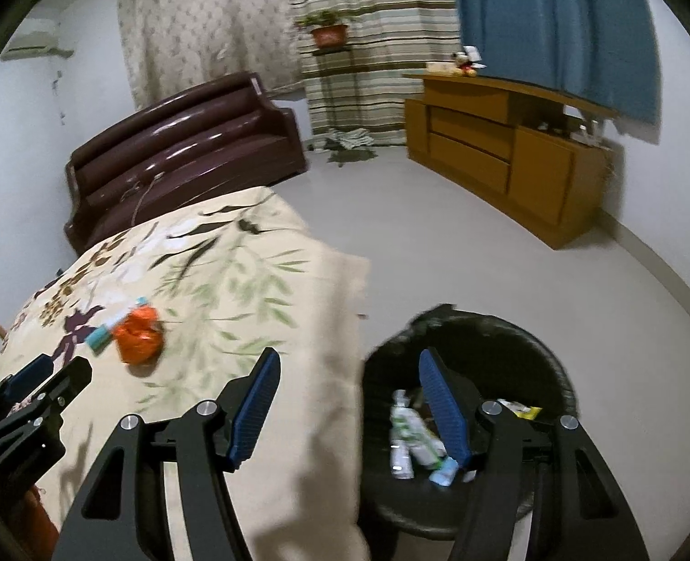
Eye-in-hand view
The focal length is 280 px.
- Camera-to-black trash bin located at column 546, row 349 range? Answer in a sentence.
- The depth of the black trash bin located at column 546, row 349 is 9.6 in.
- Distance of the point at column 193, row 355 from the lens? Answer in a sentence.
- The estimated depth of the point at column 193, row 355 from the camera is 7.4 in.
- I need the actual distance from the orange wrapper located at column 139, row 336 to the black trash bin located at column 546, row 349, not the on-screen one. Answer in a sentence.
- A straight line from the orange wrapper located at column 139, row 336 to the black trash bin located at column 546, row 349 would be 15.4 in long.
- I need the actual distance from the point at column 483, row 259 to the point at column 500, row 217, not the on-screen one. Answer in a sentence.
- The straight-line distance between the point at column 483, row 259 and the point at column 500, row 217 is 15.1 in.
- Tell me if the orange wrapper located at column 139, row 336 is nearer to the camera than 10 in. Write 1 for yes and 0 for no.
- 1
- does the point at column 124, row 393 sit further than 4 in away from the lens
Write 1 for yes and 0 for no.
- 1
